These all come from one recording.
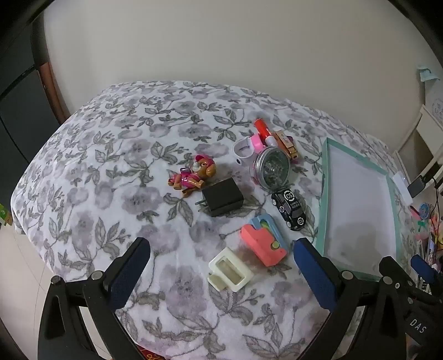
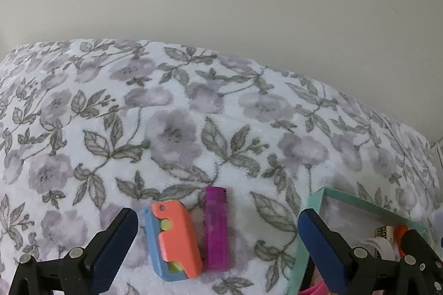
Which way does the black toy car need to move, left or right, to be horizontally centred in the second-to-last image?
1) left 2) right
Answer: 1)
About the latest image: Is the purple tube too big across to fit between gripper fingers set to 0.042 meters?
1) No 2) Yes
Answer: 1)
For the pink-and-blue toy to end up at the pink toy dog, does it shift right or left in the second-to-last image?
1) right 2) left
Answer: 2)
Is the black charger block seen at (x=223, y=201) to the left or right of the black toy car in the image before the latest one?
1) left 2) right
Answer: 1)
